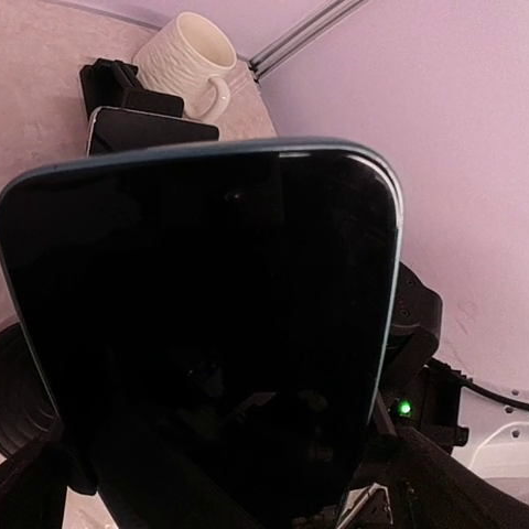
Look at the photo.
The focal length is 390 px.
Query: how to center the jaws on the white mug @ (x=187, y=60)? left or right, up or down, how much
(Unit: mm)
Result: left: 33; up: 118
Query: Teleop check: in the wrist view, should I jog up or down to line up with the phone @ (x=202, y=289), and how far? (Unit: mm)
Result: up: 49
Query: How far apart sideways are the gripper tips and the phone @ (x=202, y=289), and in what direction? (Unit: mm)
Result: left: 5
Query: Still short of the white mug @ (x=187, y=60) after the jaws advance 810 mm straight ahead? Write 1 for yes and 0 for no.
Result: 0
